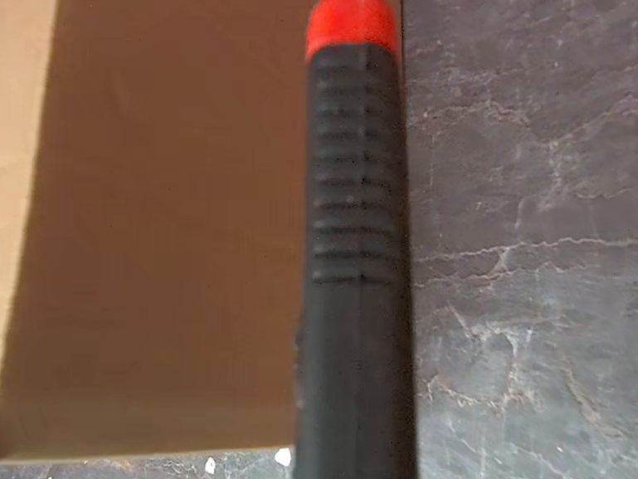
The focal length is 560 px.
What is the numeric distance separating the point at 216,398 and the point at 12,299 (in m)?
0.054

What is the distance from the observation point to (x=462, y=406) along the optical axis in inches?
8.61

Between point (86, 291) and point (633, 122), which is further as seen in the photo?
point (633, 122)

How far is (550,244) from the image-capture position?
212mm

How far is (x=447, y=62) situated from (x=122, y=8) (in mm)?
163

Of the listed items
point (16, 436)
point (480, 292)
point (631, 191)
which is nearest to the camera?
point (16, 436)

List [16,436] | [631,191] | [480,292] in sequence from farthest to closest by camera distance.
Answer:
1. [480,292]
2. [631,191]
3. [16,436]

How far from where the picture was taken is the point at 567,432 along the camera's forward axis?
194 millimetres

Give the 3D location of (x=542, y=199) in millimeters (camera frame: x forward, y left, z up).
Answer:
(218, -90, 15)

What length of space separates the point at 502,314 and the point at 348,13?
0.554ft

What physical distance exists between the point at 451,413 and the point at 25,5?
188 mm

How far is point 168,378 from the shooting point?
0.437ft

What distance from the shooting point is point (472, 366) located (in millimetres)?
220

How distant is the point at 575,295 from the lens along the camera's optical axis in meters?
0.203

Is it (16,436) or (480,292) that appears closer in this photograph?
(16,436)

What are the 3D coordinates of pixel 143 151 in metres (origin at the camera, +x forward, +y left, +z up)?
(0.137, 0.041, 0.019)

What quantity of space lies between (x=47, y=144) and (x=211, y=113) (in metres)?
0.048

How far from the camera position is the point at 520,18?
24.2 cm

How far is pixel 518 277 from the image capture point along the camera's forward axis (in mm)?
217

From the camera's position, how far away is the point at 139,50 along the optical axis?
14.0 cm

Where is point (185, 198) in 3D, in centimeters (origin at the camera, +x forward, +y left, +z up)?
(14.4, 3.3, 0.9)

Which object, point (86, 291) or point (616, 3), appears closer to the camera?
point (86, 291)

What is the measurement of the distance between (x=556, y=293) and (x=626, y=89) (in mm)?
78
